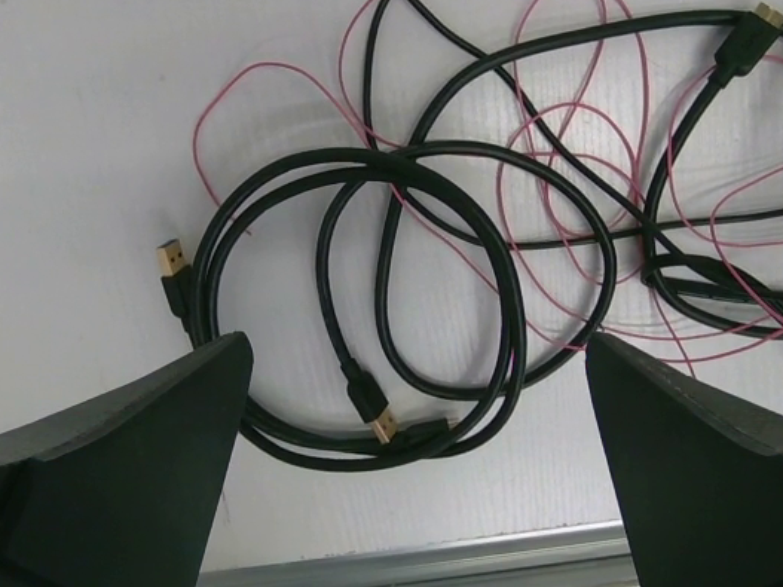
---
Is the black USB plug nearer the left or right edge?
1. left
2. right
2
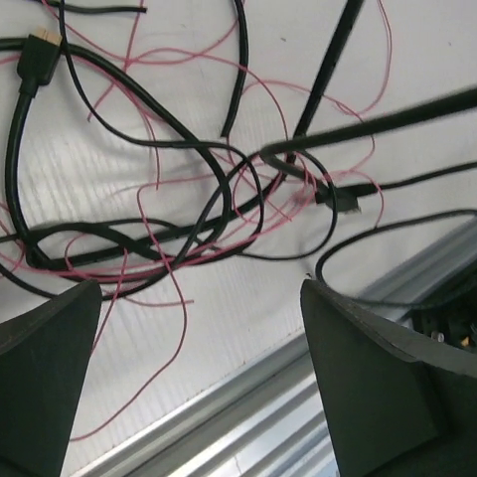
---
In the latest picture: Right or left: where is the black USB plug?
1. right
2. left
2
